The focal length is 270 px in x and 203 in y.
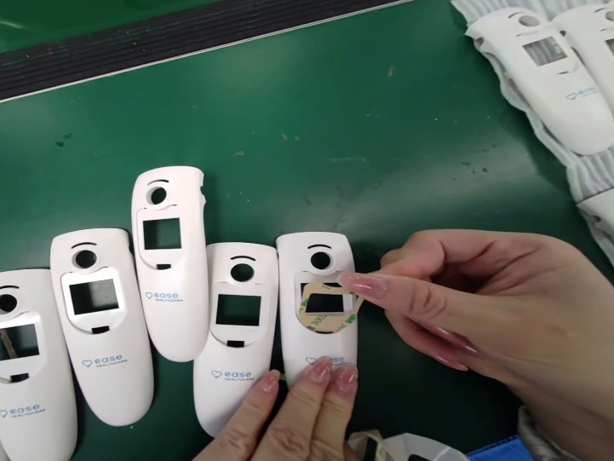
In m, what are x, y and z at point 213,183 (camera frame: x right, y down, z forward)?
(-0.055, -0.038, 0.153)

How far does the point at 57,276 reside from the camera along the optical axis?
0.337 feet

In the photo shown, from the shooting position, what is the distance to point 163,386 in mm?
129

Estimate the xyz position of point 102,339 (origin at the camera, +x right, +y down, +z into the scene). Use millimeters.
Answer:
(-99, 73, 107)

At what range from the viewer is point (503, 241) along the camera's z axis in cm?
14.2

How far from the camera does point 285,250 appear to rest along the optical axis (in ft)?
0.513

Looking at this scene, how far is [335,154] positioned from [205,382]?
188mm

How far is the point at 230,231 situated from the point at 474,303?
11.1cm

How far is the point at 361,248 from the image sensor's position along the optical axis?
0.593ft

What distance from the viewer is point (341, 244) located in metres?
0.168

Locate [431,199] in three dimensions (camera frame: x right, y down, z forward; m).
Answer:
(0.073, -0.026, 0.202)

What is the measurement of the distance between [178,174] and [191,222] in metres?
0.034

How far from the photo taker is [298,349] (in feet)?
0.496

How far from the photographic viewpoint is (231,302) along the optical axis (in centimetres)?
14.3

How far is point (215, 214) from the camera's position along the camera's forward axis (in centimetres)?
15.0
